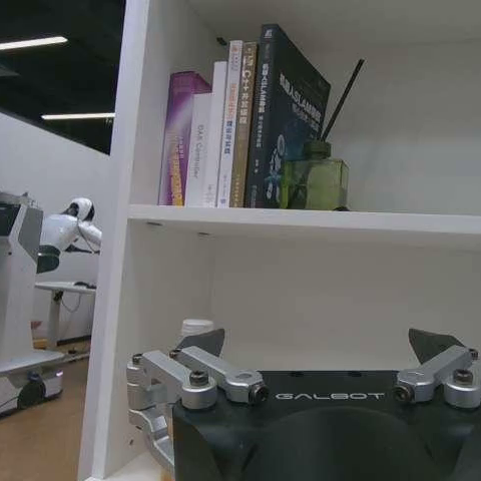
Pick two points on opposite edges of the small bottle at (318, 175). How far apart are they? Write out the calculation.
Actual size ≈ 9.0 cm
Endpoints: (284, 173), (347, 177)
Apparent size = sqrt((347 - 284)^2 + (177 - 173)^2) = 63 px
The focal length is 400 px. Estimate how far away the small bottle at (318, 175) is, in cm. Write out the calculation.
Distance = focal length * actual size / apparent size = 400 * 9.0 / 63 = 57.1 cm
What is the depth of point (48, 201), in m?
3.939
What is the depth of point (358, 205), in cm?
66.4
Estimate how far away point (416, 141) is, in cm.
64.4
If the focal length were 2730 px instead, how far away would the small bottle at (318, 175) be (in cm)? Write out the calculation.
Distance = focal length * actual size / apparent size = 2730 * 9.0 / 63 = 390.0 cm
